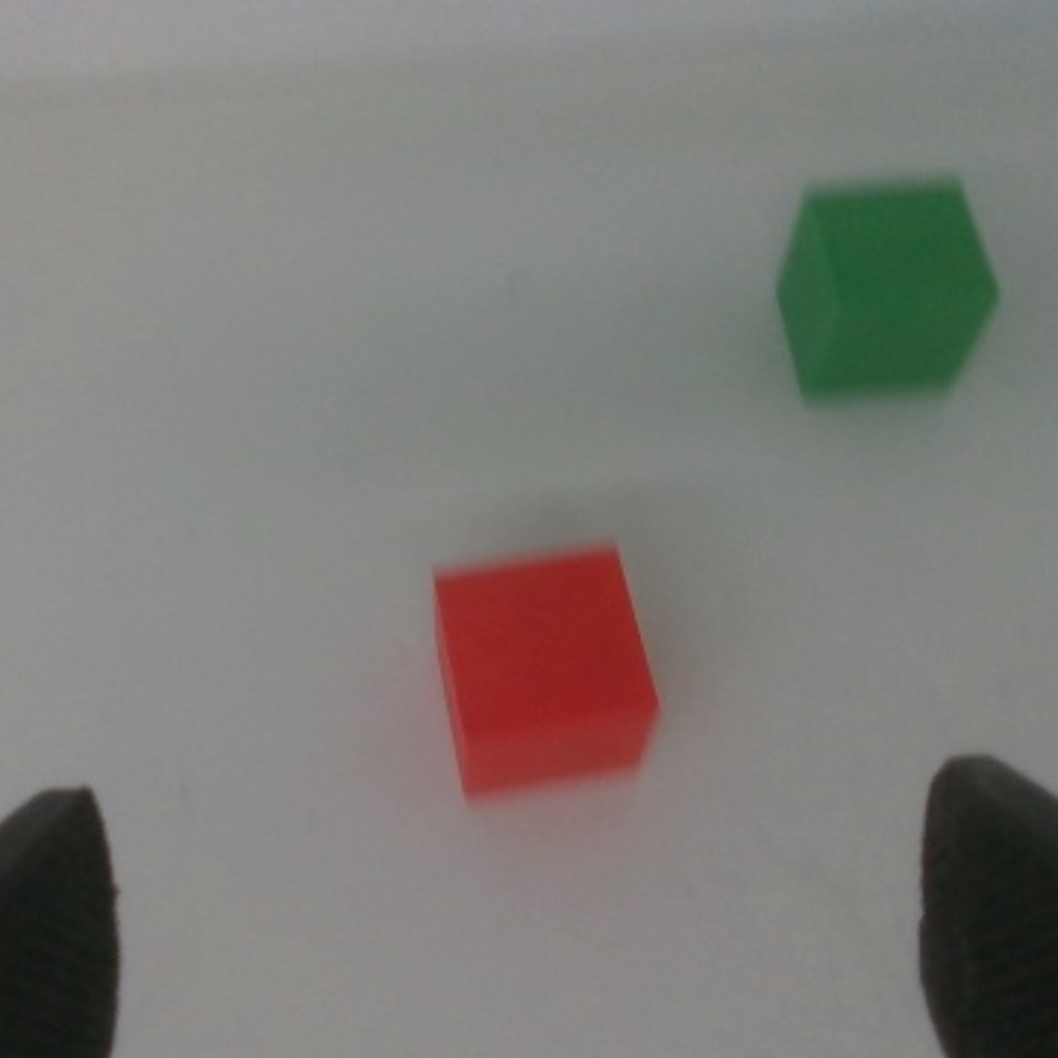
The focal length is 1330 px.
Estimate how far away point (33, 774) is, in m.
0.371
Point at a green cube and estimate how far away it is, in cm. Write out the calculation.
Location: (886, 286)
Edge pixels: (776, 299), (996, 278)
Size in the image = √((996 - 776)² + (299 - 278)²) = 221 px
Real size ≈ 7.3 cm
Depth = focal length · real size / size in the image = 1330 · 7.3 / 221 = 43.9 cm
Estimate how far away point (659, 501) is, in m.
0.424
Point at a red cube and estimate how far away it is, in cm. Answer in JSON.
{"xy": [548, 674], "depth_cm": 33.2}
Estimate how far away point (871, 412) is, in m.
0.442
